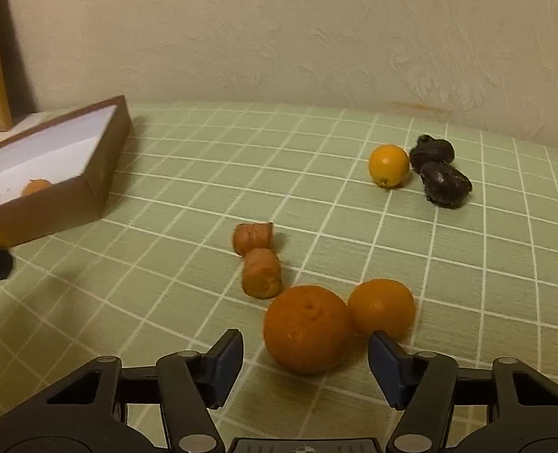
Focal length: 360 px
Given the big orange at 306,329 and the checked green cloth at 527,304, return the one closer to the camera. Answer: The big orange, it seems.
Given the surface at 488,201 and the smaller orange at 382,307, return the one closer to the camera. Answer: The smaller orange at 382,307, it seems.
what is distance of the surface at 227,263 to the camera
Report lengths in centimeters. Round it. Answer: Around 24 cm.
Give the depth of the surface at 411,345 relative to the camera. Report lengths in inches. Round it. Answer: I'd say 7 in.
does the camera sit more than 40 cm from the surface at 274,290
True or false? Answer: False
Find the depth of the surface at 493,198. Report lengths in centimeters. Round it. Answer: I'd say 26 cm.
